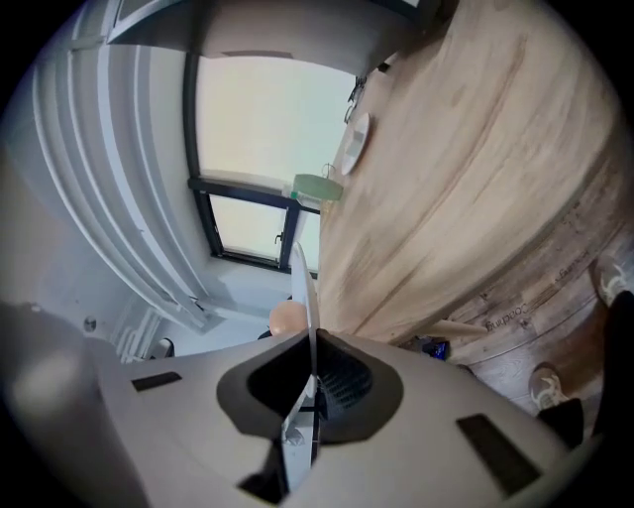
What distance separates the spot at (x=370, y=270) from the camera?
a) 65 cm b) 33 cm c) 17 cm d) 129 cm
c
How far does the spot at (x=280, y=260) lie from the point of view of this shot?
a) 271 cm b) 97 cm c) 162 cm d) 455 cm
c
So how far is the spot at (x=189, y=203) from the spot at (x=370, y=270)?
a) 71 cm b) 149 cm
b
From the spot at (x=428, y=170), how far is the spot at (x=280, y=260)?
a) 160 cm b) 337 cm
a
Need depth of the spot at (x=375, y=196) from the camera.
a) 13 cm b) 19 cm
b
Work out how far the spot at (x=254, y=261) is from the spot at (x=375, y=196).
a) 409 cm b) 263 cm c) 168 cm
c
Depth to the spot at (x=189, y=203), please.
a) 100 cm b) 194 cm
a
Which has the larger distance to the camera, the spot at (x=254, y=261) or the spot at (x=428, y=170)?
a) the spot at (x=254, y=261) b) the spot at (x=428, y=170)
a
